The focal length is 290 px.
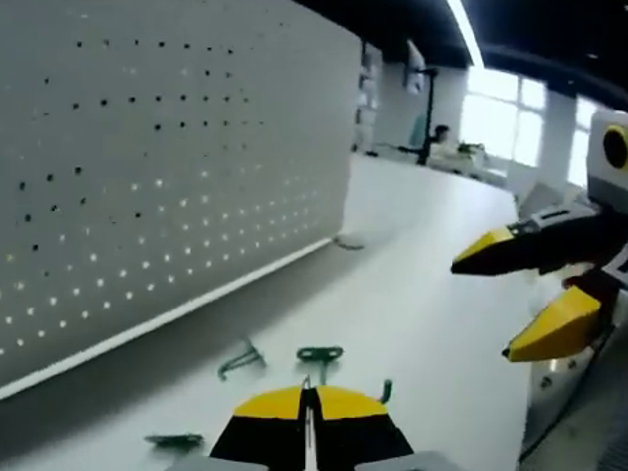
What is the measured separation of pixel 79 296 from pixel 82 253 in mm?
41

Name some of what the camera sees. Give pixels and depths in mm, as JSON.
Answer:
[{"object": "white perforated mounting plate", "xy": [109, 162], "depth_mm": 191}, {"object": "green hook", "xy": [320, 355], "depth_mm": 258}, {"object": "person", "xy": [436, 135], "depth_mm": 4016}, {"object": "white table", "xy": [407, 271], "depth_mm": 450}]

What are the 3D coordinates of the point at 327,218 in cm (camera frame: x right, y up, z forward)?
(2.3, 2.9, 50.0)

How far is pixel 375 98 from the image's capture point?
4.106 m

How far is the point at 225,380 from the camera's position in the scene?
226mm

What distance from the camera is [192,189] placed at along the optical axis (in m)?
0.271

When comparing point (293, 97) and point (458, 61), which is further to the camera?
point (458, 61)

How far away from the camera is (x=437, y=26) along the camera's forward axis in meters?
3.307

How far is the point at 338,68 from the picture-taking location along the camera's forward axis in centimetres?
39.4

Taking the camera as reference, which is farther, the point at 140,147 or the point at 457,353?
the point at 457,353

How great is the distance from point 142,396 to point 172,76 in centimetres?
28.4

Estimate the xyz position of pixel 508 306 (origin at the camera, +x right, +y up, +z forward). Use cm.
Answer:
(30.6, -10.7, 36.8)

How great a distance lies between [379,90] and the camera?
4349 millimetres

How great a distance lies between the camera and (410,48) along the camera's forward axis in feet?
5.336

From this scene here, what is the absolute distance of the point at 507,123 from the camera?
12.682 ft

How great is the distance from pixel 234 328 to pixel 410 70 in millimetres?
2033

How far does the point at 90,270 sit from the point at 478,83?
5.552 meters

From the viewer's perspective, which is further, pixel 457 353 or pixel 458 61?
pixel 458 61
